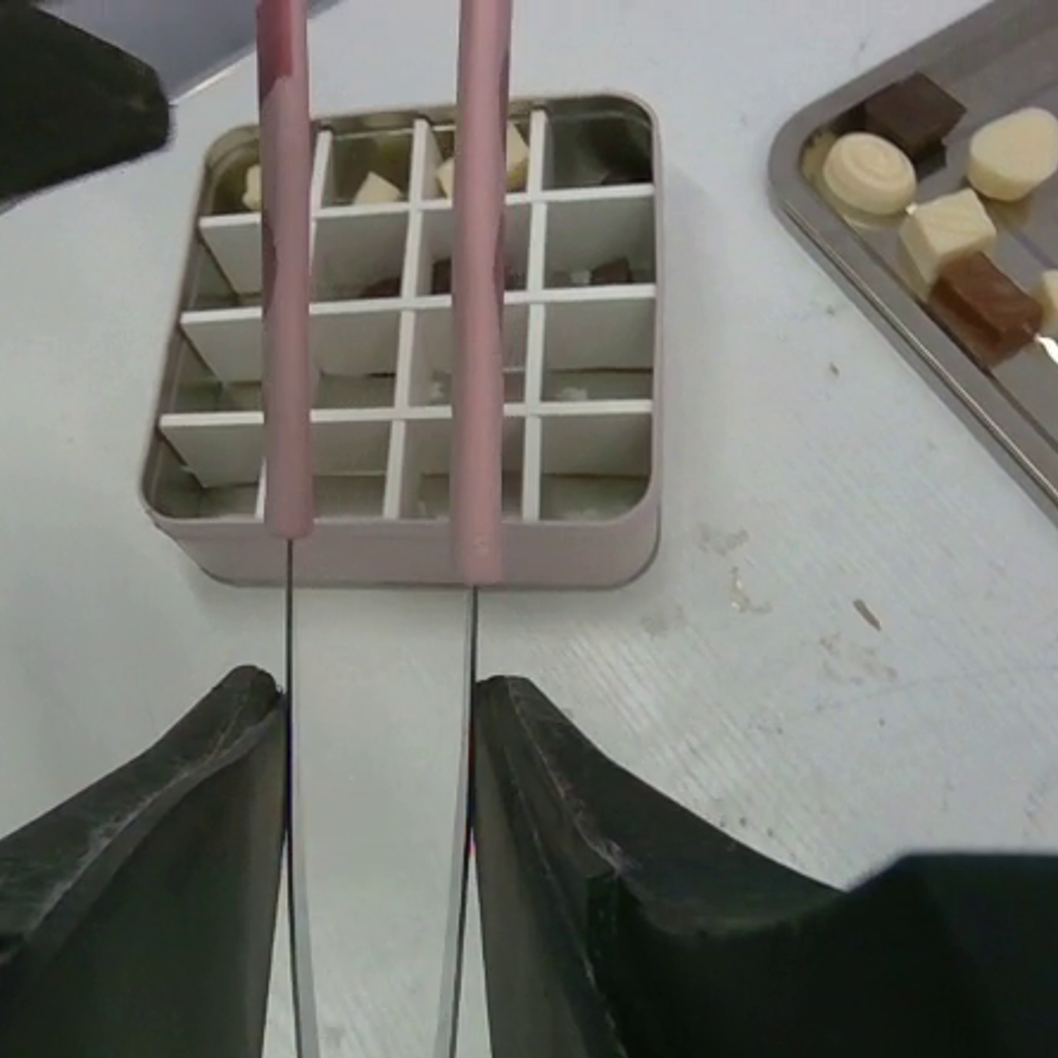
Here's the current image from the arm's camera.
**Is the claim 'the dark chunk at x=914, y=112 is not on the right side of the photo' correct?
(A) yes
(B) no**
B

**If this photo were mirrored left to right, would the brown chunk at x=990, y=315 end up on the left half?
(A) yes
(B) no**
A

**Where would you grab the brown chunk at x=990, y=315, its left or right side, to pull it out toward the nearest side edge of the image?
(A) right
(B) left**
A

